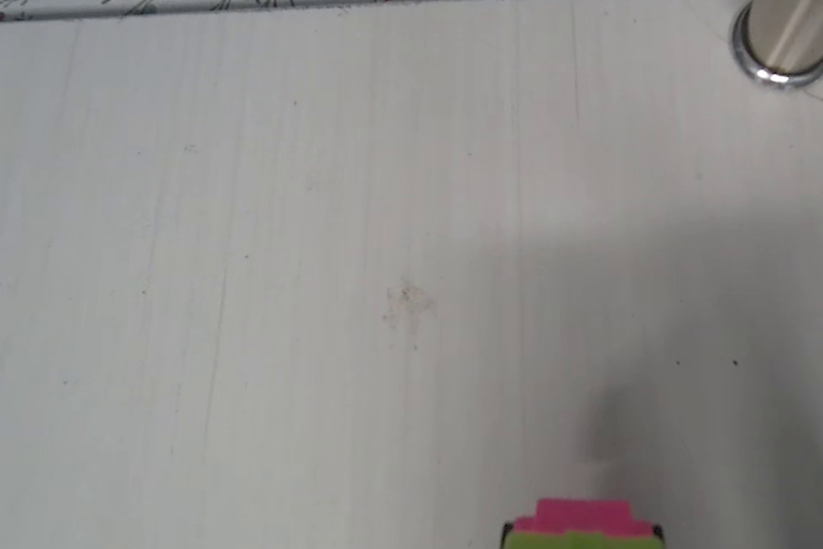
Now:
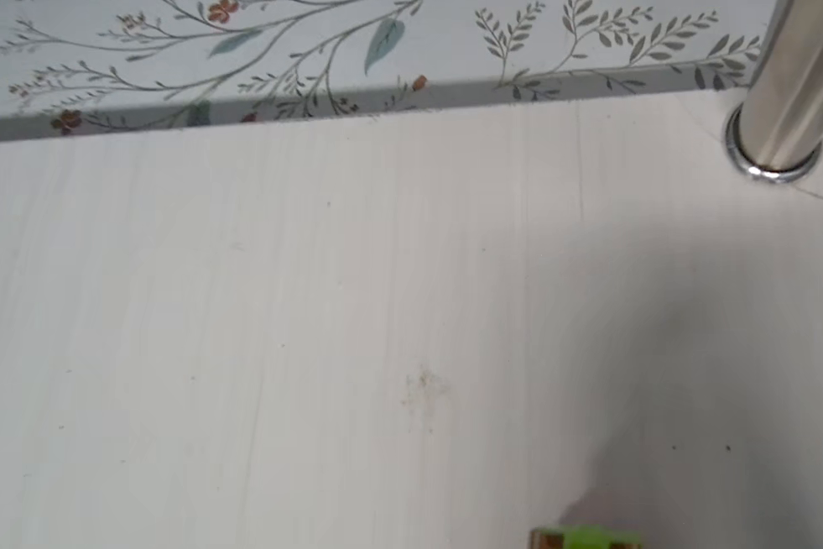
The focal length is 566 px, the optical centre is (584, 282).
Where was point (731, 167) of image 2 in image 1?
[739, 71]
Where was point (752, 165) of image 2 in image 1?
[761, 68]
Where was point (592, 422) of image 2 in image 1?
[591, 337]
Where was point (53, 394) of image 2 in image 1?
out of view
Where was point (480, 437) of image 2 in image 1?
[469, 353]
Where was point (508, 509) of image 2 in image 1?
[501, 427]
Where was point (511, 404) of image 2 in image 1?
[503, 318]
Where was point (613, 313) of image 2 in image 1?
[612, 223]
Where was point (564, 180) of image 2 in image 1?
[557, 81]
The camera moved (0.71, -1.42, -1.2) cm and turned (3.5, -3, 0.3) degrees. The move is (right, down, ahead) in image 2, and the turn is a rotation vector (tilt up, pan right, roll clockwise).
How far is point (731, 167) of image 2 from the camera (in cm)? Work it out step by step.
Match in image 1: (739, 71)
Lens distortion: small, but non-square pixels can throw off triangulation
Estimated depth ≈ 17.9 cm
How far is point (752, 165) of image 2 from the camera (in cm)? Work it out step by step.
Match in image 1: (761, 68)
Lens distortion: small, but non-square pixels can throw off triangulation
Estimated depth ≈ 17.6 cm
